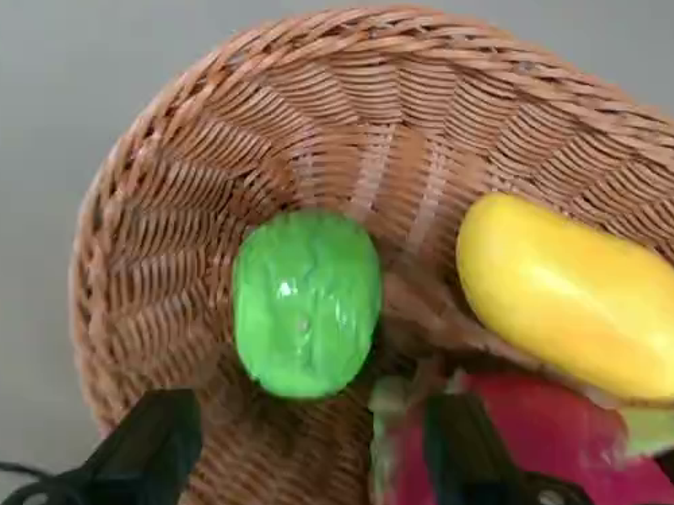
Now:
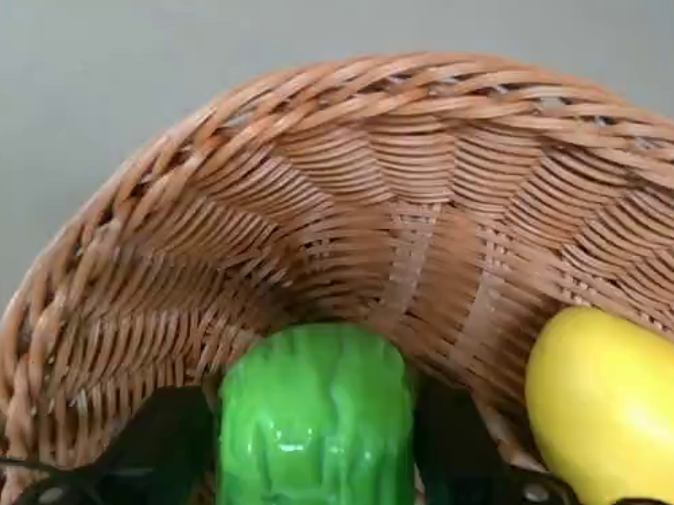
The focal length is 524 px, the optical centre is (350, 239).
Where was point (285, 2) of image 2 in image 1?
out of view
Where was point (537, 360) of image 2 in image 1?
[462, 232]
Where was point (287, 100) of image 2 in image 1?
[271, 43]
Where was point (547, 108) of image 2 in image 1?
[456, 42]
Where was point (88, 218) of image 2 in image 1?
[137, 133]
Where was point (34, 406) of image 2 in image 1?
[105, 266]
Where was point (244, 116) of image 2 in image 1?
[242, 56]
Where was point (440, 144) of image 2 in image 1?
[385, 74]
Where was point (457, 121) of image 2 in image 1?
[392, 55]
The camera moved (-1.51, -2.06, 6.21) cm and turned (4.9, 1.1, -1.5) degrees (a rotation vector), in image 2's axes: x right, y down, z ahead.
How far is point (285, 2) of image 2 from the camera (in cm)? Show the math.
In image 1: out of view, so can't triangulate
Estimated depth ≈ 20.5 cm
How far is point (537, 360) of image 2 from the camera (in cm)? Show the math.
In image 1: (462, 232)
Lens distortion: small
Corrected for the turn = (462, 232) rotated by (-4.9, -1.1, 1.5) degrees = (451, 280)
Shift in x = 451 - 537 = -86 px
Pixels from centre = 451 - 350 = 101 px
Depth = (focal length × move right - pixels from centre × move ahead) / shift = (524 × (-1.51) - 101 × 6.21) / (-86) = (-791.24 - 627.21) / (-86) = -1418.45 / (-86) = 16.5 cm
